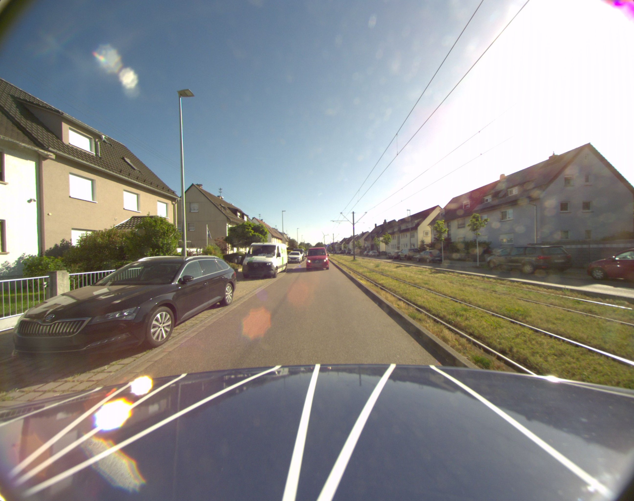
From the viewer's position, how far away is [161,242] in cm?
923

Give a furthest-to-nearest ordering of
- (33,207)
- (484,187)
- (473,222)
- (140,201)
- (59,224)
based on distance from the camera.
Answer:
1. (484,187)
2. (473,222)
3. (140,201)
4. (59,224)
5. (33,207)

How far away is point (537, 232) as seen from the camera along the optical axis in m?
23.2

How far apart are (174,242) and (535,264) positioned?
19306 millimetres

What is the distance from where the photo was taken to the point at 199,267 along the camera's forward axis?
559cm

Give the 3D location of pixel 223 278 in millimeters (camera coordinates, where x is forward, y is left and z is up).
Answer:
(6366, 2715, -737)

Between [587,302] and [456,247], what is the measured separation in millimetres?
23708

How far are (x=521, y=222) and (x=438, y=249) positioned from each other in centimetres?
934

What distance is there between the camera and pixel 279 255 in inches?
554

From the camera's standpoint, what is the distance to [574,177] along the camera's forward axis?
22.7 metres

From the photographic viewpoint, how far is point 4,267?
8.65 meters

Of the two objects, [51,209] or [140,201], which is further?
[140,201]

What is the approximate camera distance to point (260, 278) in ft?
45.8

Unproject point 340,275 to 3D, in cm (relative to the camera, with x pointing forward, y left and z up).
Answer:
(1496, -150, -151)

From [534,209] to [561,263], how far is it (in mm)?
15197

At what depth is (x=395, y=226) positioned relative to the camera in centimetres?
6623

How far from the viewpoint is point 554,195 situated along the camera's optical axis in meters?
22.8

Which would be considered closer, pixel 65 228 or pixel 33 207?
pixel 33 207

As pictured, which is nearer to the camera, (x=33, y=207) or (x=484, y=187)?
(x=33, y=207)

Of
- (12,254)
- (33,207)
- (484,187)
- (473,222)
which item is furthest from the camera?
(484,187)

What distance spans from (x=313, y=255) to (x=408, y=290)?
474 inches

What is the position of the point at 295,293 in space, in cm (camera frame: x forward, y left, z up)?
(900, 93, -163)

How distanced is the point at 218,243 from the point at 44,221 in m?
14.6
